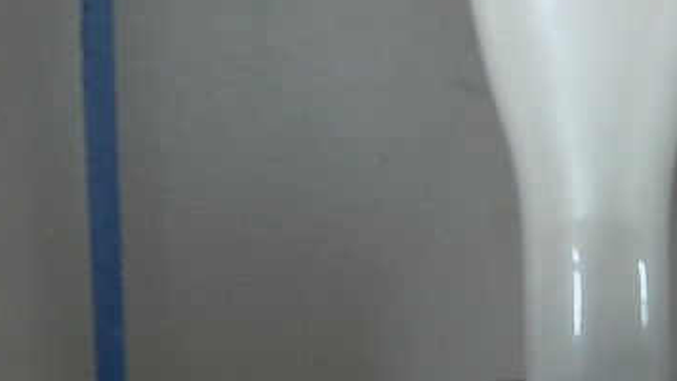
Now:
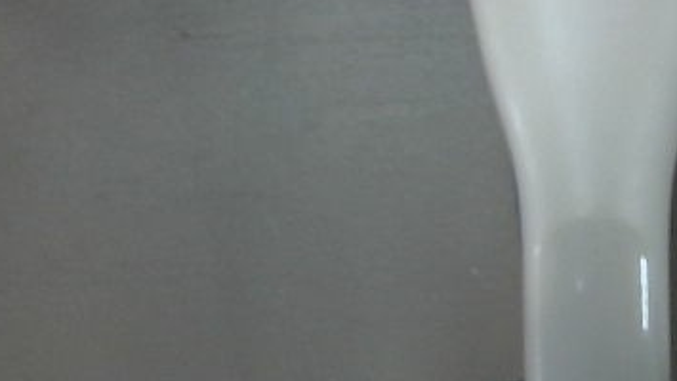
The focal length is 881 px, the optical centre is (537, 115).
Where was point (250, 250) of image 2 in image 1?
out of view
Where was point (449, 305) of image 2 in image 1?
[20, 258]
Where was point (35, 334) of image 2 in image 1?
out of view
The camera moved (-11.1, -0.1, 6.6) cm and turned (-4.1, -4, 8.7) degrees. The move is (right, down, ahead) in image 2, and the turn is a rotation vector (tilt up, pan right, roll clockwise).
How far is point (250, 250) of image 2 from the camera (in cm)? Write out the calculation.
Match in image 1: out of view, so can't triangulate
Depth by eye ≈ 21.8 cm
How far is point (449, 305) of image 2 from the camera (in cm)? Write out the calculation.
Match in image 1: (20, 258)
Lens distortion: small
With the camera's turn undone = (20, 258) rotated by (4.1, 4, -8.7) degrees = (126, 258)
Parallax in x = 126 - 449 = -323 px
Pixels from centre = 126 - 537 = -411 px
Depth = (focal length * move right - pixels from centre * move ahead) / parallax = (881 * (-11.1) - (-411) * 6.6) / (-323) = (-9779.1 - (-2712.6)) / (-323) = -7066.5 / (-323) = 21.9 cm
